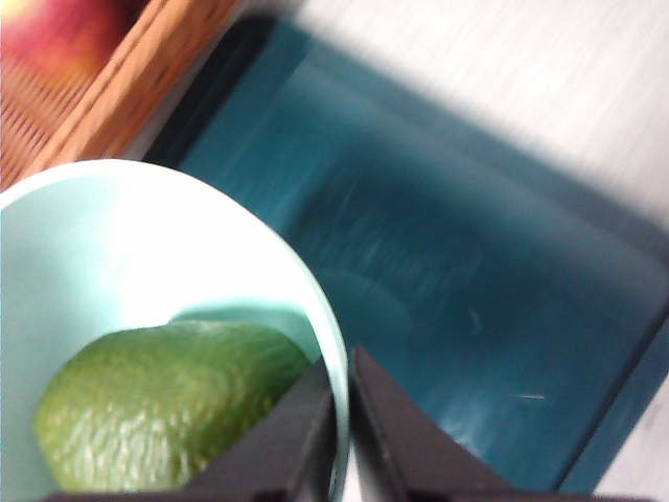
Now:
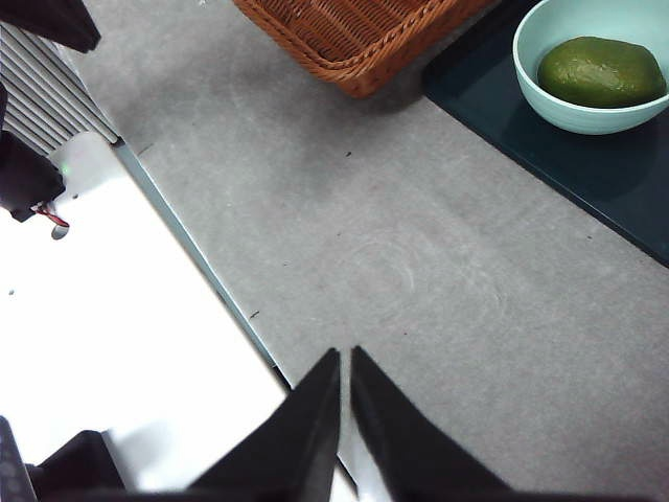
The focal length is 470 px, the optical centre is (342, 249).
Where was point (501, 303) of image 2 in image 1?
out of view
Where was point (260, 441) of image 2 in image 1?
on the gripper
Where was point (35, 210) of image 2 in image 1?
out of view
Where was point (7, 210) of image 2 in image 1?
out of view
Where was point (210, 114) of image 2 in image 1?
out of view
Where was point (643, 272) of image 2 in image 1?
out of view
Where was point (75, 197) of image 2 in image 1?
out of view
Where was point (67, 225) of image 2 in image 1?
out of view
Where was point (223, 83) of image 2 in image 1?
out of view
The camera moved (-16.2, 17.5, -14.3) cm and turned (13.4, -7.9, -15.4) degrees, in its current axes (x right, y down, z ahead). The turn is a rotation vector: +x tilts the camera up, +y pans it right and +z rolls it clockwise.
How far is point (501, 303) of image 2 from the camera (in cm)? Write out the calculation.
Same point in image 1: out of view, so can't triangulate
Estimated depth ≈ 32.4 cm
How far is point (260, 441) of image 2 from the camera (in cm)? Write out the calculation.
Same point in image 1: it moves with the camera, so can't triangulate
Estimated depth ≈ 7.8 cm
